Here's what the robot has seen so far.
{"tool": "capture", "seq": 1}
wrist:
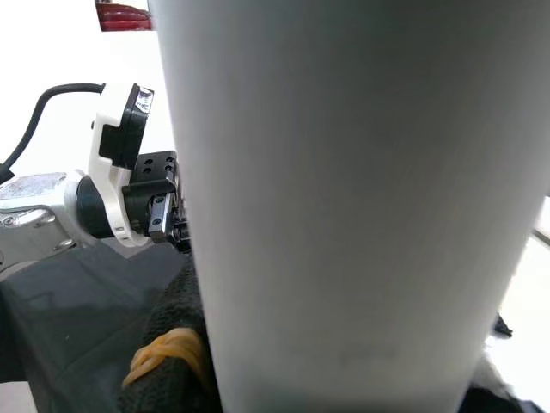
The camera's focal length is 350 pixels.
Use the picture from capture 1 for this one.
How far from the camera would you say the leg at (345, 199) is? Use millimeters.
44
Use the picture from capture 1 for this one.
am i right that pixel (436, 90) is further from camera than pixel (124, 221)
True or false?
false
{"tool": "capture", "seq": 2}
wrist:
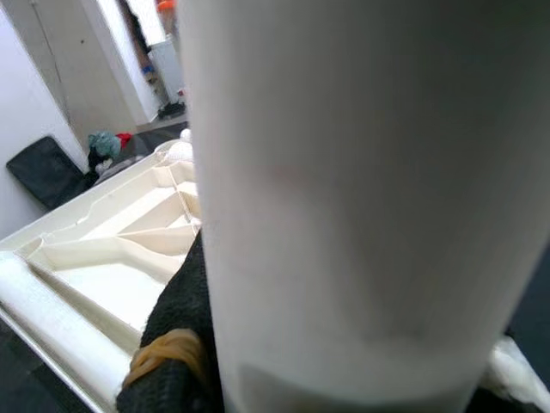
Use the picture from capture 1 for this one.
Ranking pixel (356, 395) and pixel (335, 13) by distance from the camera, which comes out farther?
pixel (356, 395)
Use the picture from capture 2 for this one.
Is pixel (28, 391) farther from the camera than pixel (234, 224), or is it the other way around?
pixel (28, 391)
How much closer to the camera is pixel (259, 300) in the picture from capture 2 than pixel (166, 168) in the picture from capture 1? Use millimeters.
165
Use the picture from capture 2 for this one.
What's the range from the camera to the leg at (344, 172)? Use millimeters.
48
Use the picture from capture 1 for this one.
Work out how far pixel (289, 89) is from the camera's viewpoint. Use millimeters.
41
